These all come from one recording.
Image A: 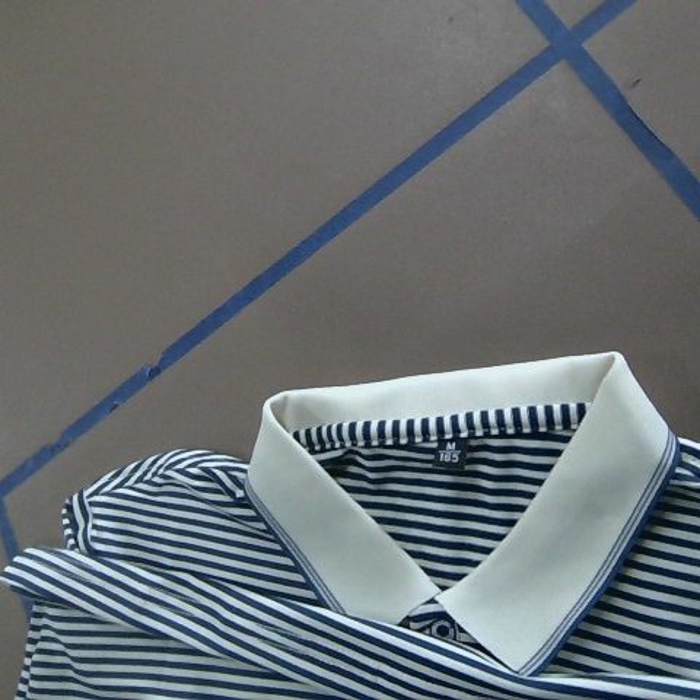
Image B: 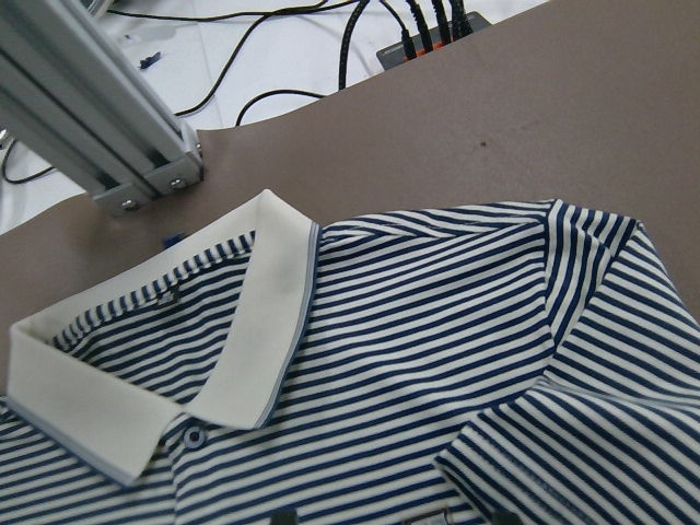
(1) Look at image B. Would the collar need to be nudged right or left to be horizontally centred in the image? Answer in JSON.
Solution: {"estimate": "right"}
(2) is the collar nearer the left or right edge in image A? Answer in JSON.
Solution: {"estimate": "right"}
